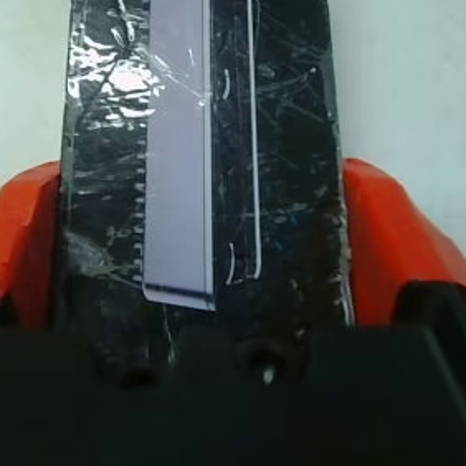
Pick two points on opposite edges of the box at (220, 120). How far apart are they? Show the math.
Actual size ≈ 5.7 cm
Opposite edges: (65, 120), (336, 120)
Size in the image = 336 - 65 = 271 px
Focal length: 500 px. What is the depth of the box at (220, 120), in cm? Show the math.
Distance = focal length · actual size / size in the image = 500 · 5.7 / 271 = 10.5 cm
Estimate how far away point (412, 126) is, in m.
0.133
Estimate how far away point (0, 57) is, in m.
0.129
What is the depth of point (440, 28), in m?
0.141
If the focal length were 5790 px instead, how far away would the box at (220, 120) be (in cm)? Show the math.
Distance = focal length · actual size / size in the image = 5790 · 5.7 / 271 = 121.8 cm
